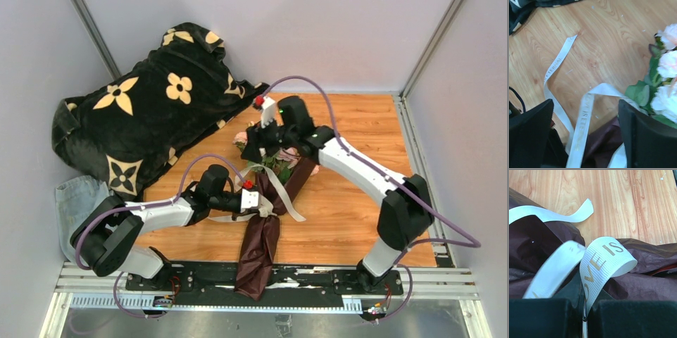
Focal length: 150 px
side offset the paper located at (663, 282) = 3 inches to the right
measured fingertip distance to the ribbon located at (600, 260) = 3 inches
